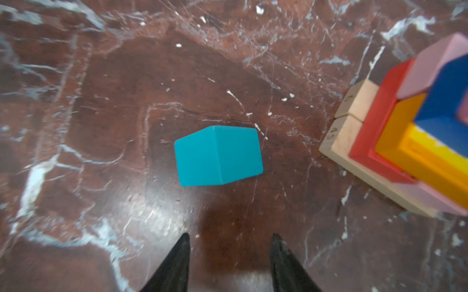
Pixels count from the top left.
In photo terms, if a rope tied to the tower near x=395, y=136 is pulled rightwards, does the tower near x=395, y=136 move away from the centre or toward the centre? away from the centre
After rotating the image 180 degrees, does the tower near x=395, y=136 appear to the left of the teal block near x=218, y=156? yes
